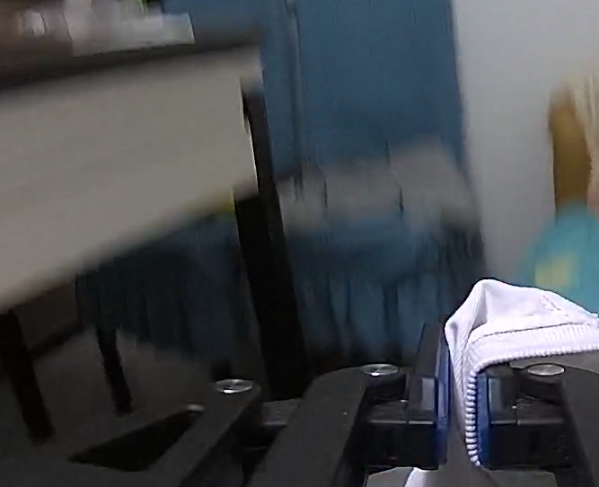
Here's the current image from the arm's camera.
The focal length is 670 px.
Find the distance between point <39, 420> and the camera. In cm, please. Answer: 141.7 centimetres.
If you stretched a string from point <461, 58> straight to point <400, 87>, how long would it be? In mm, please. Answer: 147 millimetres.
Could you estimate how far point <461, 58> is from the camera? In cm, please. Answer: 138.5 centimetres.
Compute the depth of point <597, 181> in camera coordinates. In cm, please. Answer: 106.6 centimetres.
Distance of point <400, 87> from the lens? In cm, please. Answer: 140.8 centimetres.
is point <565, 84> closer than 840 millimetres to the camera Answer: No.
